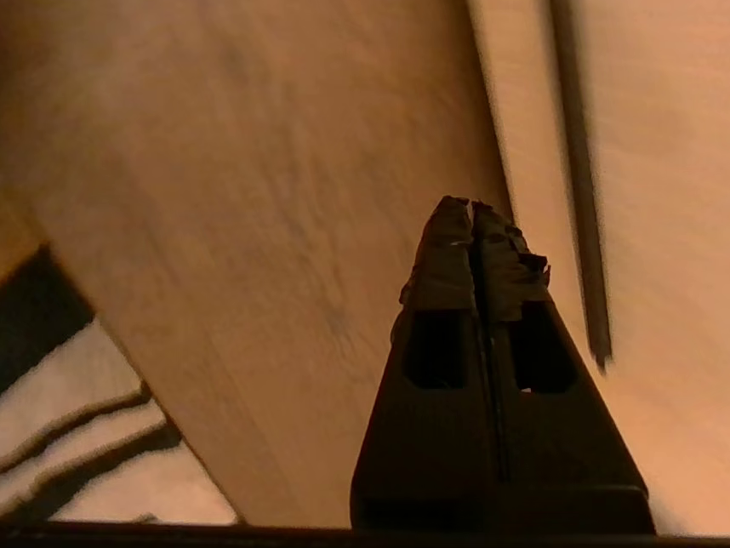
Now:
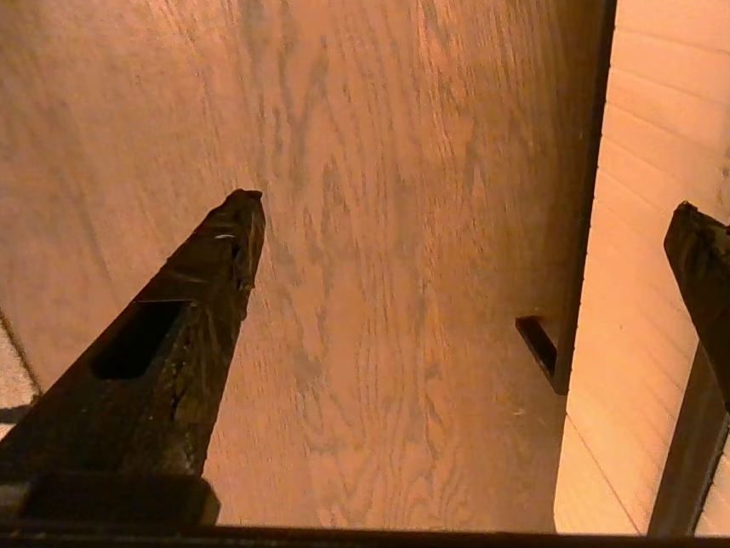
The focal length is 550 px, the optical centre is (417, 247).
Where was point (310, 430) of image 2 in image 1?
[349, 364]
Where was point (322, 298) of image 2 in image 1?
[332, 256]
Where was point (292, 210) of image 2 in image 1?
[295, 195]
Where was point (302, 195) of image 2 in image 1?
[299, 181]
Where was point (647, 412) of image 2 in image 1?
[565, 248]
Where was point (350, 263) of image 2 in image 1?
[345, 224]
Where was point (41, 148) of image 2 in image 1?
[112, 192]
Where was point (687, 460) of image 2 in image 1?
[585, 258]
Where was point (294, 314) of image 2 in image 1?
[315, 273]
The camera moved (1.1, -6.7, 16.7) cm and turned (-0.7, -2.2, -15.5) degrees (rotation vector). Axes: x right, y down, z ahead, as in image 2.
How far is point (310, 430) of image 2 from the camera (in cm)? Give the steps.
Match in image 1: (349, 364)
Lens distortion: small
Without the rotation = (349, 364) rotated by (0.7, 2.2, 15.5) degrees = (343, 337)
Disparity in y = 337 - 430 = -93 px
Pixels from centre = 337 - 247 = 90 px
Depth = (focal length × move down - pixels from centre × move ahead) / disparity = (550 × (-6.7) - 90 × 16.7) / (-93) = (-3685 - 1503) / (-93) = -5188 / (-93) = 55.8 cm
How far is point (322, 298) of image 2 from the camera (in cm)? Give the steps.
Match in image 1: (332, 256)
Lens distortion: small
Without the rotation = (332, 256) rotated by (0.7, 2.2, 15.5) degrees = (355, 229)
Disparity in y = 229 - 298 = -69 px
Pixels from centre = 229 - 247 = -18 px
Depth = (focal length × move down - pixels from centre × move ahead) / disparity = (550 × (-6.7) - (-18) × 16.7) / (-69) = (-3685 - (-300.6)) / (-69) = -3384.4 / (-69) = 49.0 cm
